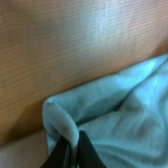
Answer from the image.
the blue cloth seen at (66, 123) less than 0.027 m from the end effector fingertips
yes
